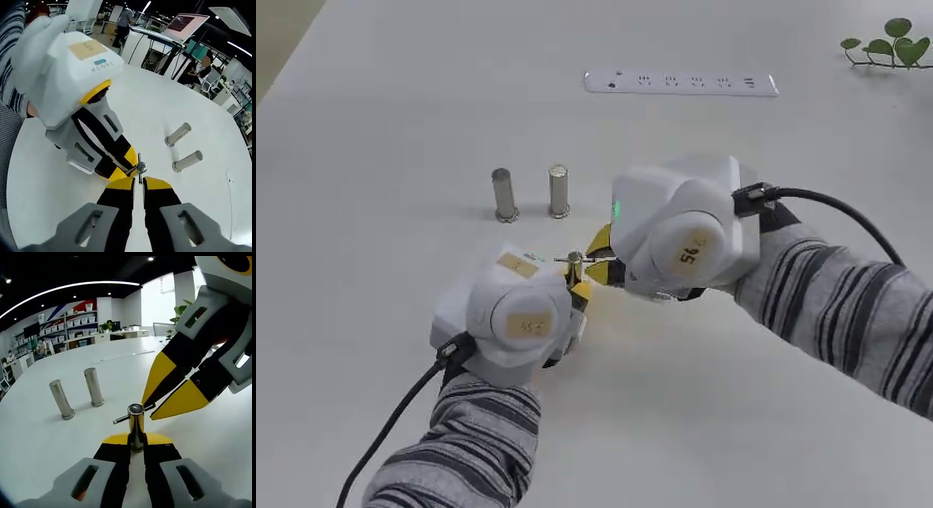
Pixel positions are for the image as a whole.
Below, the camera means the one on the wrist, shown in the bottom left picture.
[request] what is distance of the point at (146, 309) to the camera
[reply] The camera sees the point at (146, 309) at a depth of 364.0 cm.
[request] what is distance of the point at (132, 433) to the camera
[reply] The camera sees the point at (132, 433) at a depth of 10.0 cm.
[request] what is distance of the point at (50, 384) to the camera
[reply] The camera sees the point at (50, 384) at a depth of 13.8 cm.
[request] what is distance of the point at (106, 386) to the camera
[reply] The camera sees the point at (106, 386) at a depth of 24.8 cm.
[request] what is distance of the point at (92, 375) to the camera
[reply] The camera sees the point at (92, 375) at a depth of 16.7 cm.
